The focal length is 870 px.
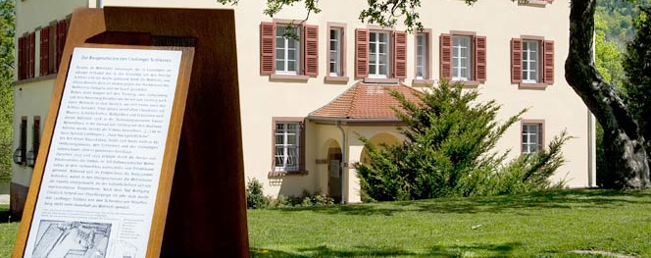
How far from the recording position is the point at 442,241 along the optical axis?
10.5 metres

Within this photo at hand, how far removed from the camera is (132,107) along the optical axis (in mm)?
5440

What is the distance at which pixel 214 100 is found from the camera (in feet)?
20.7

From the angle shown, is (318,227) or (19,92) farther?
(19,92)

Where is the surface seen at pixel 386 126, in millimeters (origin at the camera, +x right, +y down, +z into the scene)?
(1716, -82, 24433)

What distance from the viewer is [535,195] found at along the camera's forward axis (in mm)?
18204

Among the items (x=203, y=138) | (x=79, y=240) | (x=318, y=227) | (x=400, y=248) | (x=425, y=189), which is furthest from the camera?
(x=425, y=189)

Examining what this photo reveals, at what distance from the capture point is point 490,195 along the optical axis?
19.3 meters

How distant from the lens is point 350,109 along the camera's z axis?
24400 mm

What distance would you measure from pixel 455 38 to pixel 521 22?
249 cm

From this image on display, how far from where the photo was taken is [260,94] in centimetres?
2459

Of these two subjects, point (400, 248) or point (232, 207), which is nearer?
point (232, 207)

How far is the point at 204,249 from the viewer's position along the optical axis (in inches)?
268

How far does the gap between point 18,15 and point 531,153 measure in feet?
57.8

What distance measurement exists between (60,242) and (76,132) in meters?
0.69

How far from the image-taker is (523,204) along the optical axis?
632 inches

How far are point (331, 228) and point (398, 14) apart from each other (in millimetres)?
15144

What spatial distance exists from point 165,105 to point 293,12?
19800mm

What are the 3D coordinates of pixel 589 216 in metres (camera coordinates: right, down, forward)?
(4.03, 1.33, 13.26)

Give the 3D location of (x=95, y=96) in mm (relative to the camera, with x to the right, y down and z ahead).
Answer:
(-1441, -203, 5485)

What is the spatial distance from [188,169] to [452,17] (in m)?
21.8

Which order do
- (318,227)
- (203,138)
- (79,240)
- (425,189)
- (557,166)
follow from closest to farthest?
(79,240)
(203,138)
(318,227)
(425,189)
(557,166)
